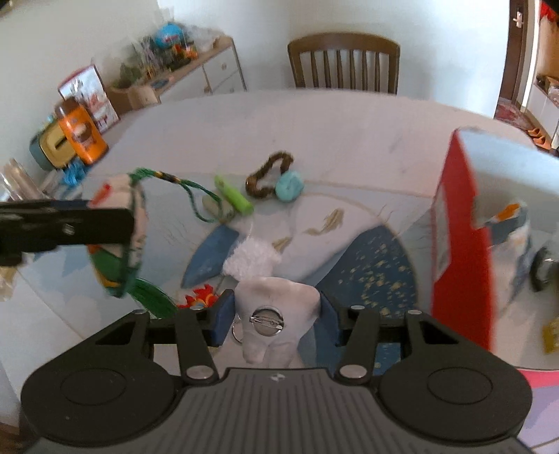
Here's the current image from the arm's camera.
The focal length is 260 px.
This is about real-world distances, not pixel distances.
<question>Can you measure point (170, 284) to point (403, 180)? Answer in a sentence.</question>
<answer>Taking depth into account, point (170, 284) and point (403, 180) are 30.9 centimetres apart.</answer>
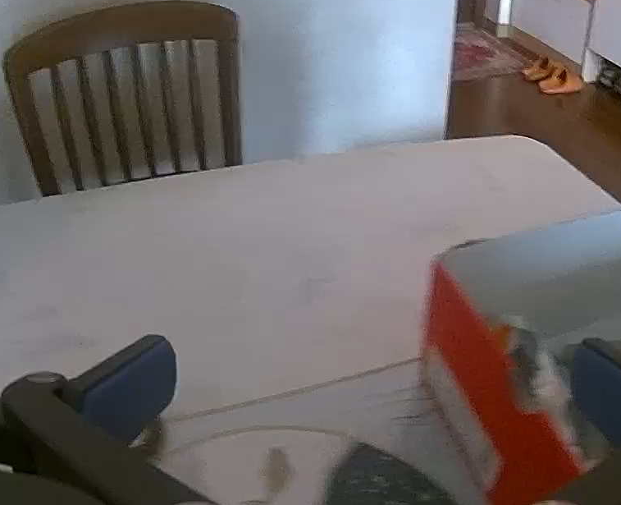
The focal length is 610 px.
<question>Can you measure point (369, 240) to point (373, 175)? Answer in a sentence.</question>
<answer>Taking depth into account, point (369, 240) and point (373, 175) are 10.5 centimetres apart.</answer>
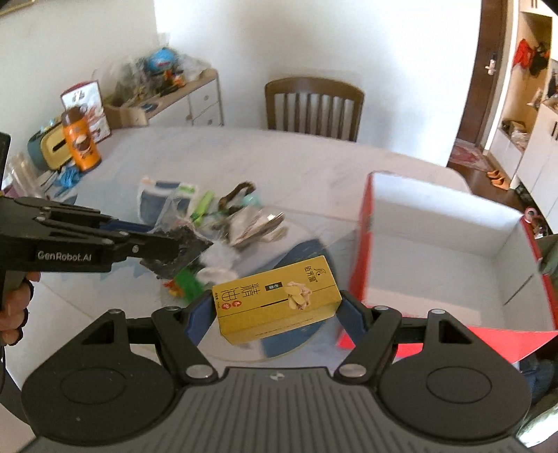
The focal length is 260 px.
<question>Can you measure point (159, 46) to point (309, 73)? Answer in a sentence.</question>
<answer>Taking depth into account, point (159, 46) and point (309, 73) are 82.9 centimetres apart.</answer>
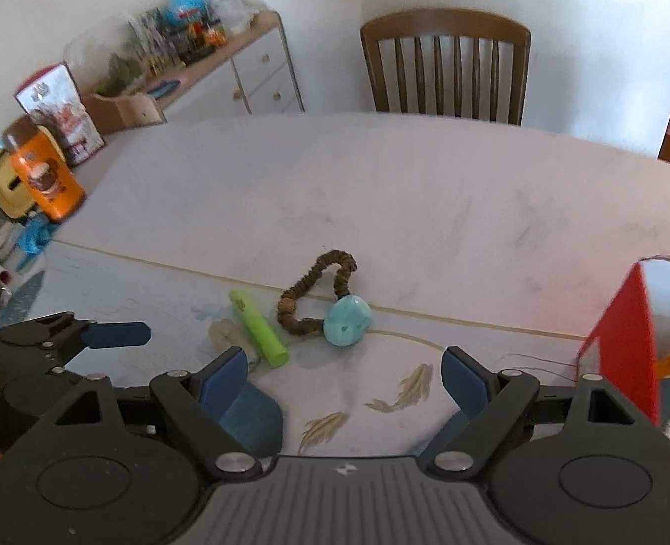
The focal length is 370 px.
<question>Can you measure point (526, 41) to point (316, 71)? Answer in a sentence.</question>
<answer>Taking depth into account, point (526, 41) and point (316, 71) are 68.4 centimetres apart.</answer>
